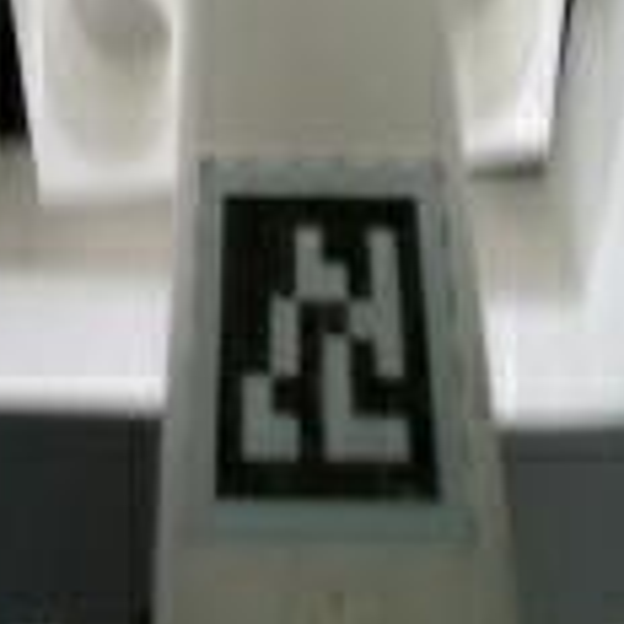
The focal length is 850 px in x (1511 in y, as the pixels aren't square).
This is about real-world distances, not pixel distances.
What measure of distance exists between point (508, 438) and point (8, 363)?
12.9 cm

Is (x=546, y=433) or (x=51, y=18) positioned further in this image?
(x=546, y=433)

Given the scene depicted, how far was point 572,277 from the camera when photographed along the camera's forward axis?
7.25 inches

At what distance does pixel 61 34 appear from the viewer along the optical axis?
166 mm

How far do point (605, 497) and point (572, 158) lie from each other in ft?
0.255

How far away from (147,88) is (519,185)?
84mm

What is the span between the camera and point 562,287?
0.609 feet

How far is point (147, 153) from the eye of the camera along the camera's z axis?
0.572ft

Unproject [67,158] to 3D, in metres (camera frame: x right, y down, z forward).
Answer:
(-0.051, -0.018, 0.172)

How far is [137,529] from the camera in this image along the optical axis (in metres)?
0.234

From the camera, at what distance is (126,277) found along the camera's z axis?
0.174 meters

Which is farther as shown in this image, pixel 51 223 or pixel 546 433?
pixel 546 433

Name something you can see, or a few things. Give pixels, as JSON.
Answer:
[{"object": "bar", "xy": [325, 293]}]

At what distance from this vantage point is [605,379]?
0.617 feet

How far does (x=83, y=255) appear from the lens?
173mm

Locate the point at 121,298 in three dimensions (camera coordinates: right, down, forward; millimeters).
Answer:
(-40, -2, 175)
